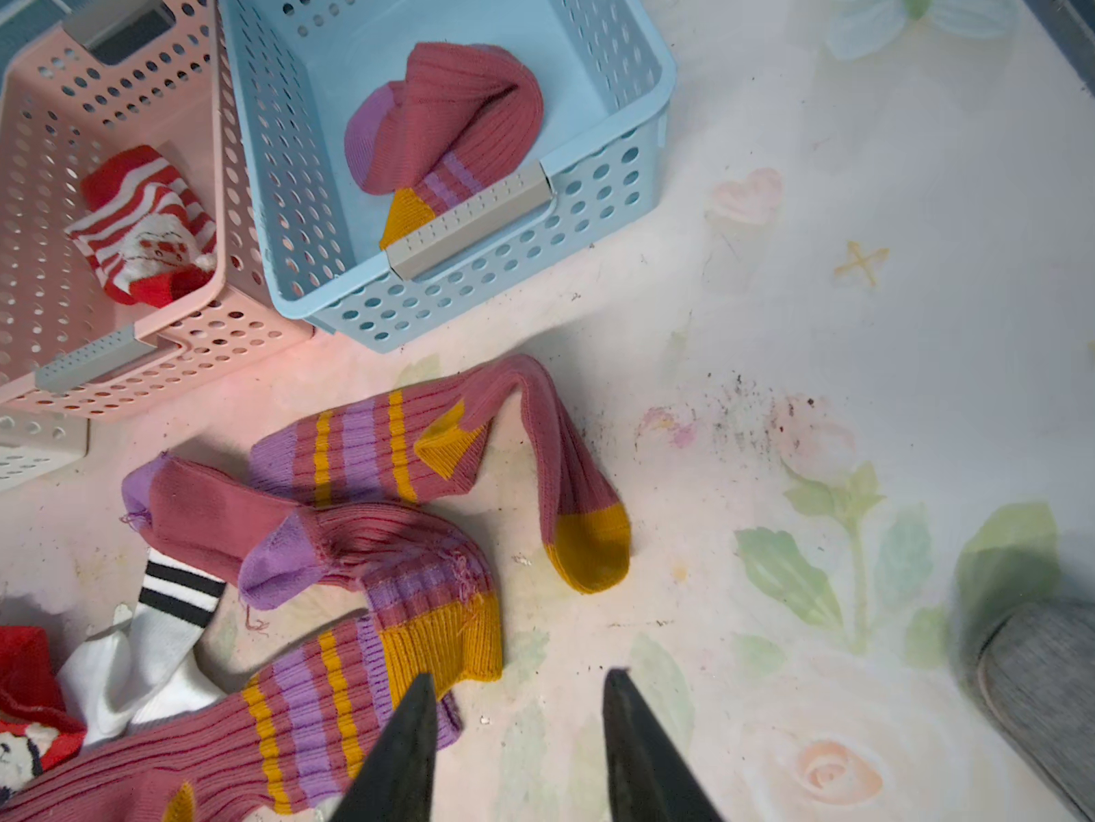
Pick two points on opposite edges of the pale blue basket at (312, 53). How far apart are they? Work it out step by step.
Real size ≈ 22.8 cm
Edge pixels: (250, 176), (658, 176)
Apparent size = 658 − 250 = 408 px
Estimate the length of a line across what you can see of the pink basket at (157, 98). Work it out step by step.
Real size ≈ 29.7 cm
Edge pixels: (39, 39), (151, 403)
Apparent size = √((151 − 39)² + (403 − 39)²) = 381 px
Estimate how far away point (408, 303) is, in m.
0.268
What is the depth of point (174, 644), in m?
0.299
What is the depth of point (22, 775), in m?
0.290
